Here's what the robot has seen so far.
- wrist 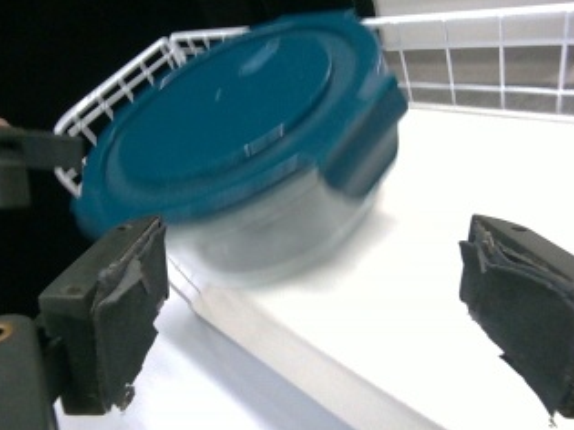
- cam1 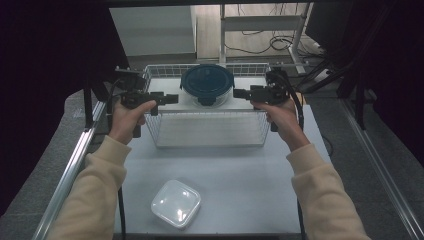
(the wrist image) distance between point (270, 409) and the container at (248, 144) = 29 cm
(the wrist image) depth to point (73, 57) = 105 cm
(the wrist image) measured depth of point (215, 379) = 40 cm
